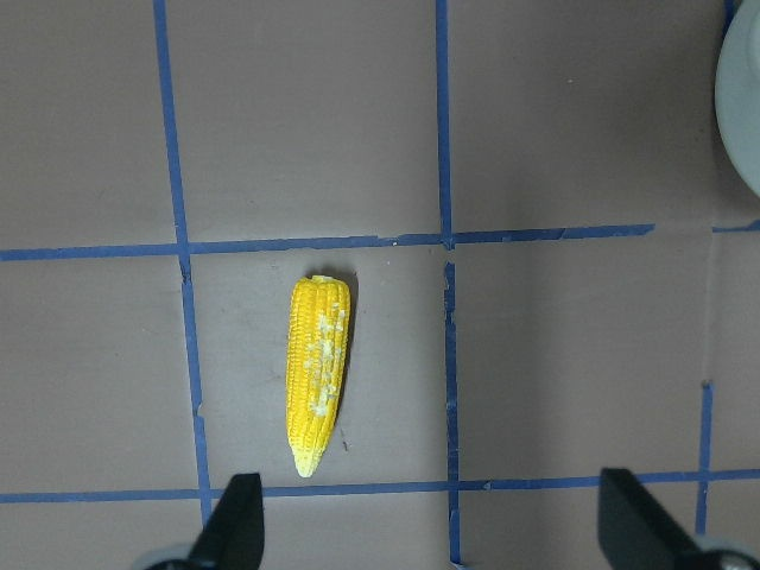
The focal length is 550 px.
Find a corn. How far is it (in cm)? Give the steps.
Position in the image: (317, 374)
Edge pixels: (309, 477), (323, 275)
Apparent span = √((323 - 309)² + (477 - 275)²) = 202 px
Actual span ≈ 18.6 cm
Depth = focal length × actual span / apparent span = 550 × 18.6 / 202 = 50.6 cm
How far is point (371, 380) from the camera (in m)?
0.519
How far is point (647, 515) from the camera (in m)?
0.119
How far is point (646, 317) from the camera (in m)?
0.507
